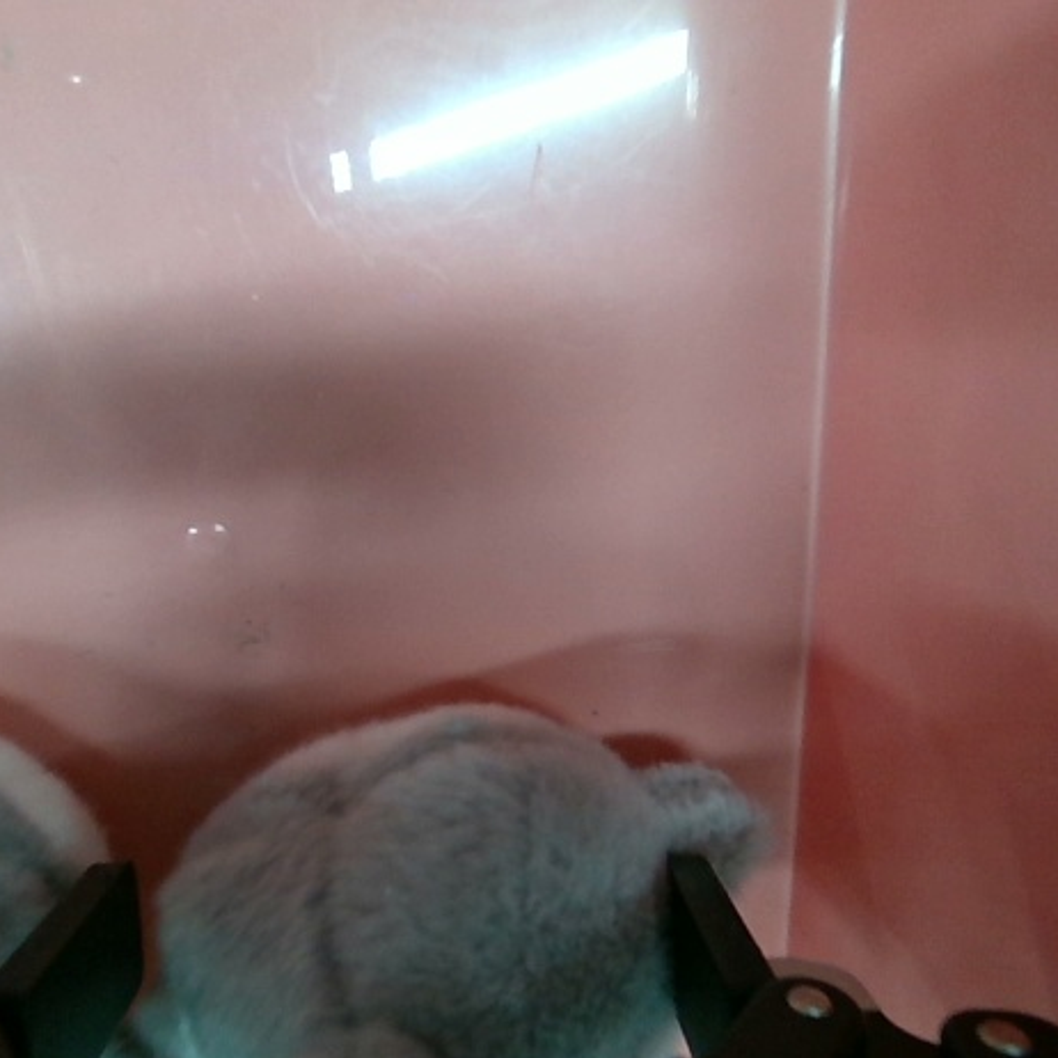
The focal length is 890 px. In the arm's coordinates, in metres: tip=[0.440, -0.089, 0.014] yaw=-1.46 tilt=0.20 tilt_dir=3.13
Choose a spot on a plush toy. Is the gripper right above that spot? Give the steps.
Plush toy: at (420, 914)
Where the gripper would land: (407, 818)
Error right in the image: about 0.006 m
Error up in the image: about 0.016 m (measured in the arm's xy plane; from this camera angle, the point appears below the landing spot)
Image right, in the arm's axes = (cos(yaw), sin(yaw)) = (cos(-1.46), sin(-1.46)) = (0.111, -0.994)
Image up, in the arm's axes = (-sin(yaw), cos(yaw)) = (0.994, 0.111)
Move = error right * image right + error up * image up = 0.006 * (0.111, -0.994) + 0.016 * (0.994, 0.111) = (0.017, -0.004) m
Target = tip + move = (0.440, -0.089) + (0.017, -0.004) = (0.457, -0.093) m
Distance to move = sqrt(0.017^2 + (-0.004)^2) = 0.017 m
Lined up (within 0.02 m)? 0.017 < 0.02, so yes
